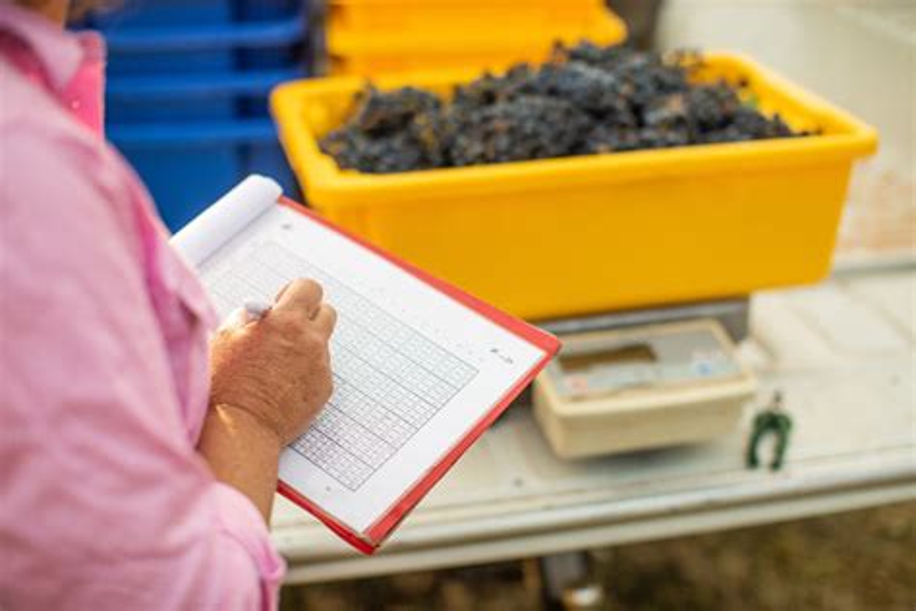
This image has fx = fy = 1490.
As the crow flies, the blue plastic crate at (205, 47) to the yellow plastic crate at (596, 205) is 0.7 metres.
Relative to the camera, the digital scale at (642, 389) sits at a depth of 1.5 metres.
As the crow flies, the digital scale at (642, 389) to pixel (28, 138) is 0.8 metres.
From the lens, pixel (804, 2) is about 2.1 metres away.
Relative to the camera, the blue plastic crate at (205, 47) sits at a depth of 2.0 metres.
